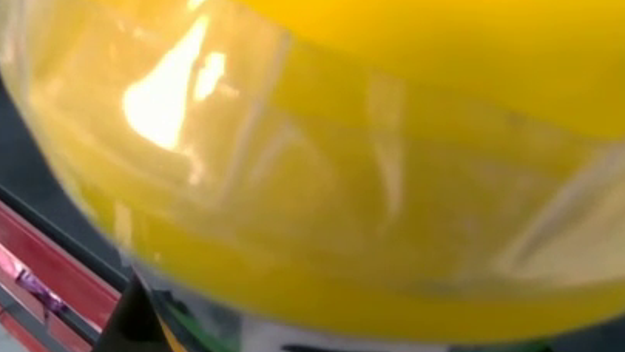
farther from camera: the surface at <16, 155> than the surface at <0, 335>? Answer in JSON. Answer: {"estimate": false}
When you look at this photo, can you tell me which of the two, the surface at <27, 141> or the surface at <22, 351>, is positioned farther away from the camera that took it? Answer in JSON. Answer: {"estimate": "surface at <22, 351>"}
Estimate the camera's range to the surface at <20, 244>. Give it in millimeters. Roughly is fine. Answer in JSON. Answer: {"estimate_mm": 356}
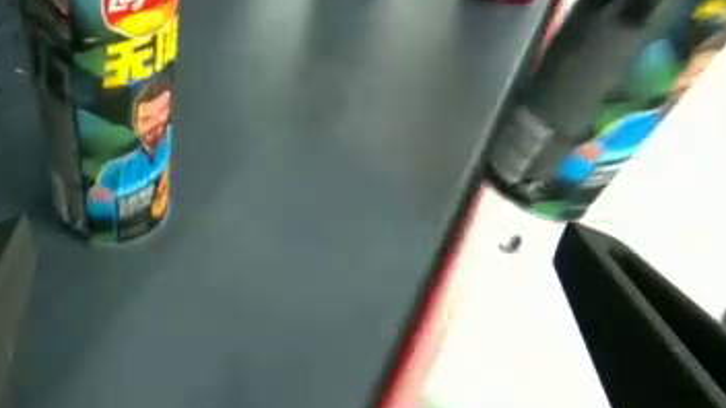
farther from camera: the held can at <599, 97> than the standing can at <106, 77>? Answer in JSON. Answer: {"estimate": true}
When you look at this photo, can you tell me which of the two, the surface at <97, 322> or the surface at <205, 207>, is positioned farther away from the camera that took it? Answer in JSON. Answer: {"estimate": "surface at <205, 207>"}
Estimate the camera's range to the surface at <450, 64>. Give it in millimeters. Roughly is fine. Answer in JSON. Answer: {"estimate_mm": 534}
